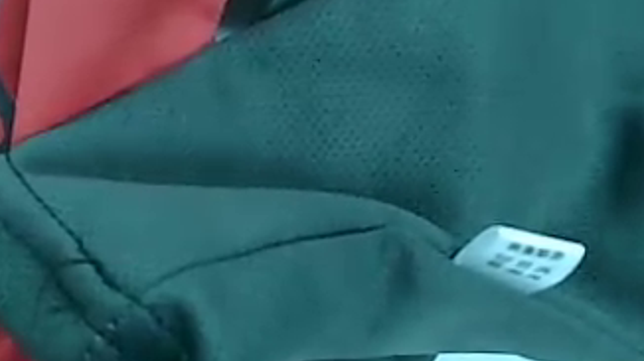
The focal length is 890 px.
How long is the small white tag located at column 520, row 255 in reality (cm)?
2.2 cm
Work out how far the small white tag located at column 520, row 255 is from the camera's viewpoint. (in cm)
16.0 cm
